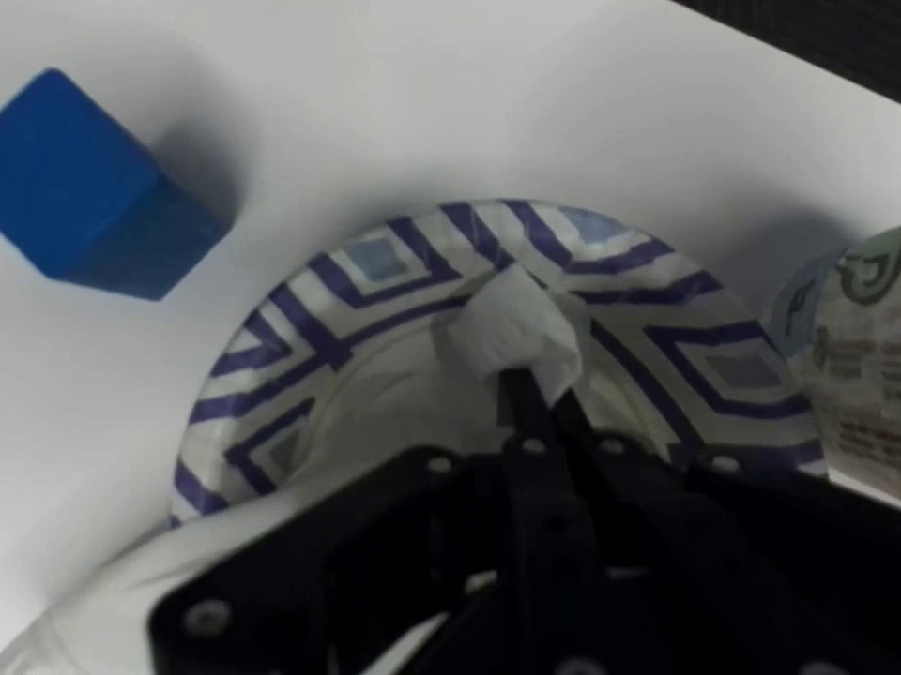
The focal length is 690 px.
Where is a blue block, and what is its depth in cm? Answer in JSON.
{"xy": [70, 182], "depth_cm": 12.7}
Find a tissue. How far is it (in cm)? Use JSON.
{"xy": [515, 329], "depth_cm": 17.0}
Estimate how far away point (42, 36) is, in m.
0.193
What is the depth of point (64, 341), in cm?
19.3
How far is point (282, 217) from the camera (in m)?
0.195
